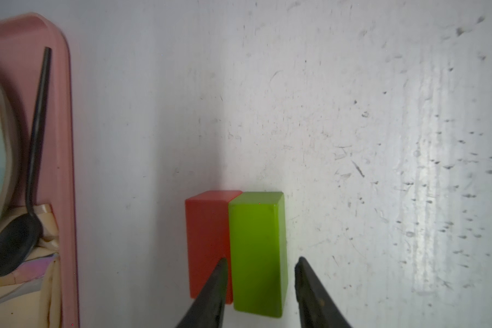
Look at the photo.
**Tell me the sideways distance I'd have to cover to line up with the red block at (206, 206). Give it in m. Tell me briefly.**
About 0.033m left, I think.

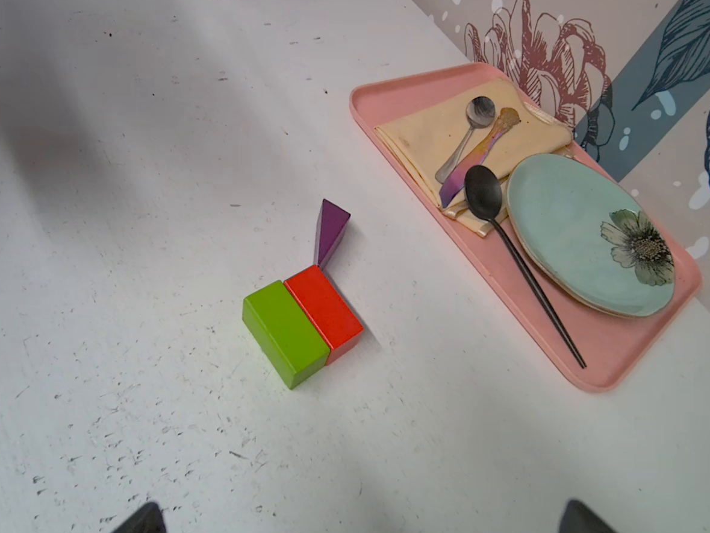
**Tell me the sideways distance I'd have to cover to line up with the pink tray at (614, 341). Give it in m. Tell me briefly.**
About 0.232m right, I think.

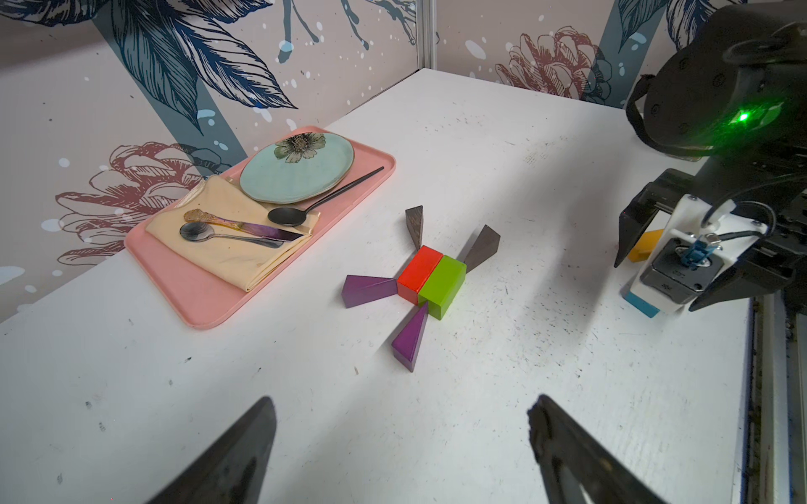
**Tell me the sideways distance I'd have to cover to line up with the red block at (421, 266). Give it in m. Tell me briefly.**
About 0.023m right, I think.

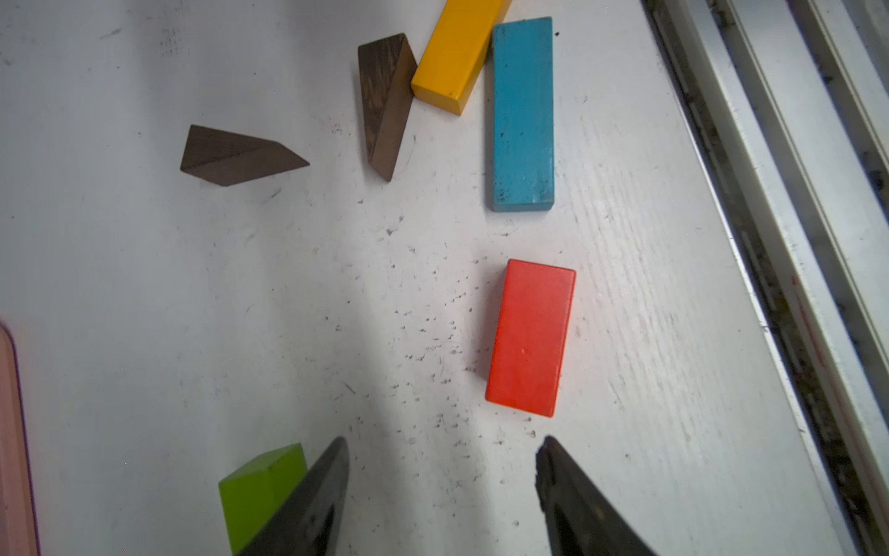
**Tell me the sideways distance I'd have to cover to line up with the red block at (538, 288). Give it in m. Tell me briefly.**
About 0.041m right, I think.

